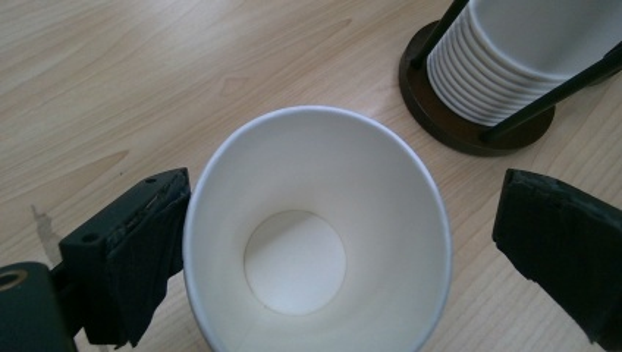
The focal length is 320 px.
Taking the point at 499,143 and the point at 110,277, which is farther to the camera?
the point at 499,143

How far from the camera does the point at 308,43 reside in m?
0.223

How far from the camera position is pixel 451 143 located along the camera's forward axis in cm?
20.2

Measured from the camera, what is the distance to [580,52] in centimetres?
14.2

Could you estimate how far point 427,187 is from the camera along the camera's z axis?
0.101 m

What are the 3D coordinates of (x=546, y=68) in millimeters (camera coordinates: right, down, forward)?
(113, -52, 152)

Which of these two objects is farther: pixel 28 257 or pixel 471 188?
pixel 471 188

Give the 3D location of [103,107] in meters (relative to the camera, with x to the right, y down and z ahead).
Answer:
(-0.123, -0.041, 0.187)

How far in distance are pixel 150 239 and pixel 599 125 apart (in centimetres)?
29.4

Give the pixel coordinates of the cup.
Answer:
(316,235)

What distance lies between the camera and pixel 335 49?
0.225 meters

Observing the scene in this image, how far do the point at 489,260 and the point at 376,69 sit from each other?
0.141 m

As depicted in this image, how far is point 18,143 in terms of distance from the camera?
173mm

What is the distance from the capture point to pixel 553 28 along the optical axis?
13.8cm

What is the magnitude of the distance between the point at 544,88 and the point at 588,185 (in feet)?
0.309

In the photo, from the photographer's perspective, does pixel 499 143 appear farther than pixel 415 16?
No

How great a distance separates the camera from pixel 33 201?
0.164 m
